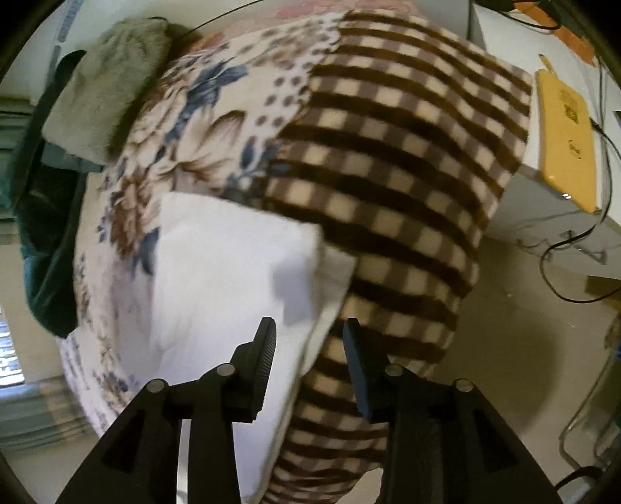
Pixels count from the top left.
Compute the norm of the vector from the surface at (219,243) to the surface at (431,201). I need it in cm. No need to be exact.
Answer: 18
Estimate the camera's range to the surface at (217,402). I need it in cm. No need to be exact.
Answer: 6
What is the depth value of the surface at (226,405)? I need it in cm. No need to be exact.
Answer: 7
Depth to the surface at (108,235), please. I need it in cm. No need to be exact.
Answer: 36
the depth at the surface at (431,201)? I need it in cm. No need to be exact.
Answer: 16
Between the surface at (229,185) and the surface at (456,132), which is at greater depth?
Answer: surface at (229,185)
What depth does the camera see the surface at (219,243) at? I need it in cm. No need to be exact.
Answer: 20
